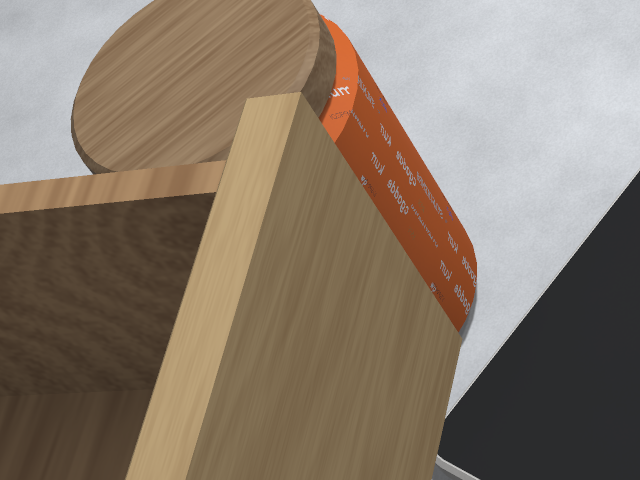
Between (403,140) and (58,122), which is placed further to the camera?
(58,122)

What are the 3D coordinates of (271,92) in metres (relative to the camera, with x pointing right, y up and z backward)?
(-0.013, 0.038, -0.515)

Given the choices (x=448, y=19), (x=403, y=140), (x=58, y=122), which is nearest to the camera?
(x=403, y=140)

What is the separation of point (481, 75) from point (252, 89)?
0.156 meters

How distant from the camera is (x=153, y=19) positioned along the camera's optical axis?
556 mm

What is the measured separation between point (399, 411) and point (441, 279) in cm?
17.7

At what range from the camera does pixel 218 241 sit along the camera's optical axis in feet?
1.168

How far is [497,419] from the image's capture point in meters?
0.558

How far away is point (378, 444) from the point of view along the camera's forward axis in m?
0.391

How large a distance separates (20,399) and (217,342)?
0.147 m

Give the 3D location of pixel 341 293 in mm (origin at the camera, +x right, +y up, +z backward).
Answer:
(4, -10, -381)

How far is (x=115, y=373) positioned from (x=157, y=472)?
0.131 meters

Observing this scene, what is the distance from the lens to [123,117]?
21.07 inches

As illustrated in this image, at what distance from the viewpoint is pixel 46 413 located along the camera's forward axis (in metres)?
0.470

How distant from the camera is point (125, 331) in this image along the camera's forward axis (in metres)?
0.441

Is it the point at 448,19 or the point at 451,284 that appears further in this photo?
the point at 448,19

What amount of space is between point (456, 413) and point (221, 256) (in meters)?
0.224

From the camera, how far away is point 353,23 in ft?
2.299

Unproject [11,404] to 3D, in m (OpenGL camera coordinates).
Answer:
(-0.074, -0.040, -0.477)

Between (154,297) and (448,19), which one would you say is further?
(448,19)

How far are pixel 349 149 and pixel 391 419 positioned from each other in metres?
0.146

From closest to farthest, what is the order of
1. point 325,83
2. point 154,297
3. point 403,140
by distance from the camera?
1. point 154,297
2. point 325,83
3. point 403,140

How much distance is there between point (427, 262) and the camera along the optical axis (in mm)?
567
